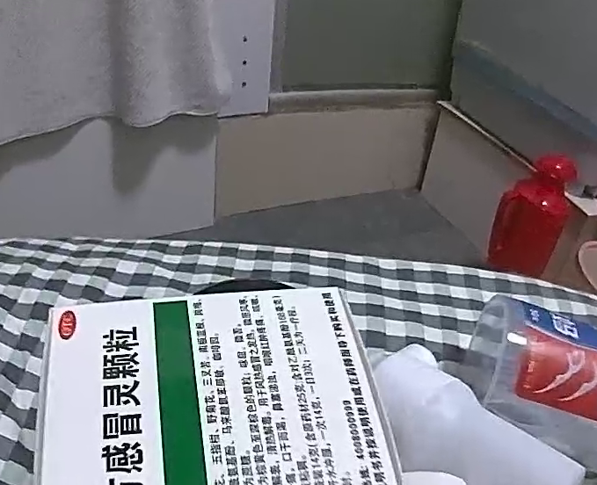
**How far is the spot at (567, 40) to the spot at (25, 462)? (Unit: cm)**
111.2 centimetres

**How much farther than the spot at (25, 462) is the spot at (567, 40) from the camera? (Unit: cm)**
75.3 centimetres

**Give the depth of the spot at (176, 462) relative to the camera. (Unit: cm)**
9.9 centimetres

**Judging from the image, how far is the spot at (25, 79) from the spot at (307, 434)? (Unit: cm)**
87.1 centimetres

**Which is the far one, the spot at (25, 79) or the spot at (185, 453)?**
The spot at (25, 79)

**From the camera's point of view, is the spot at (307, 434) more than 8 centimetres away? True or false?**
True

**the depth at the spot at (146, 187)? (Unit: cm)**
107.2 centimetres

